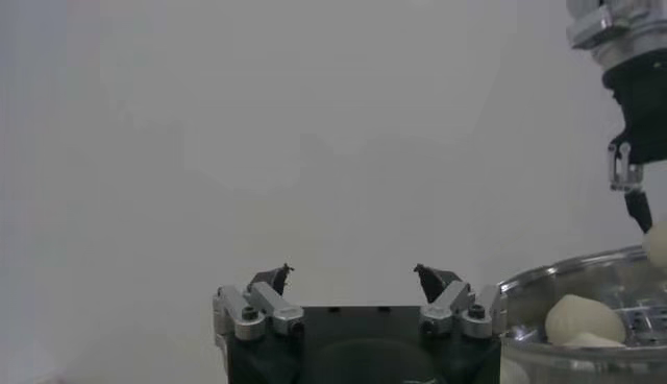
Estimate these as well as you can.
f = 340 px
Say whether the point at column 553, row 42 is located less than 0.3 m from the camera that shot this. Nope
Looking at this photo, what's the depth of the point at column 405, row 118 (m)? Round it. Close to 0.61 m.
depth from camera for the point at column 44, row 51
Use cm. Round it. It's about 60 cm away.
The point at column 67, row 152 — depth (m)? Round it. Approximately 0.60 m.
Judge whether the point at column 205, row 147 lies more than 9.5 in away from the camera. Yep
